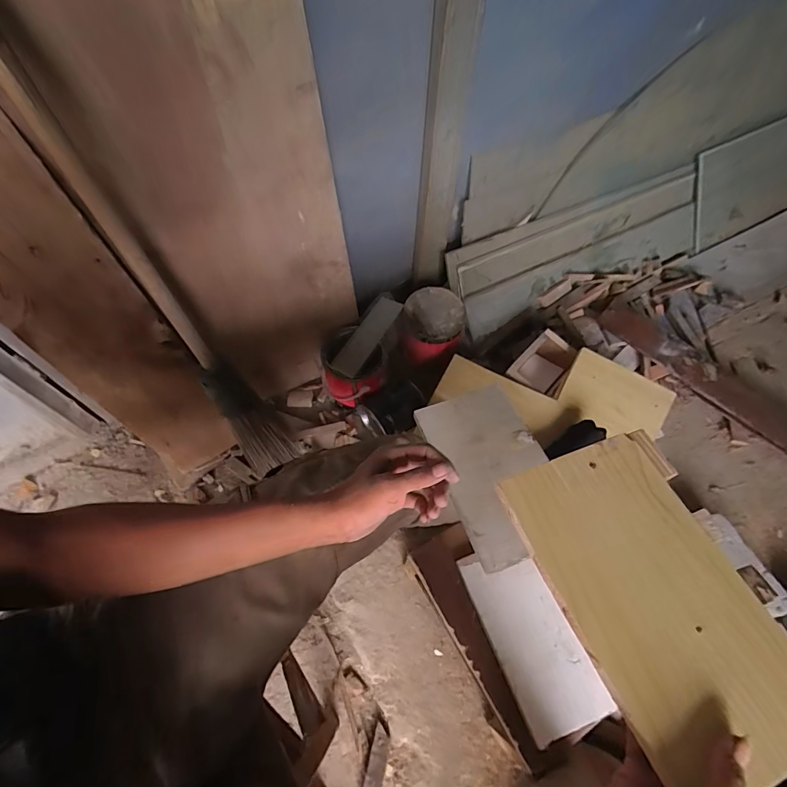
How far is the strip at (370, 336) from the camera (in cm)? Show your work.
Endpoints: (393, 299), (340, 374)
True size ≈ 21.8 cm
Size in the image = √((393 − 340)² + (374 − 299)²) = 92 px
Focal length ≈ 410 px
Depth = focal length × true size ÷ size in the image = 410 × 21.8 ÷ 92 = 97.2 cm
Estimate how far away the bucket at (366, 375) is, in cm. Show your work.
Endpoints: (352, 325), (352, 408)
True size ≈ 20.3 cm
Size in the image = 408 − 325 = 83 px
Depth = focal length × true size ÷ size in the image = 410 × 20.3 ÷ 83 = 100.3 cm
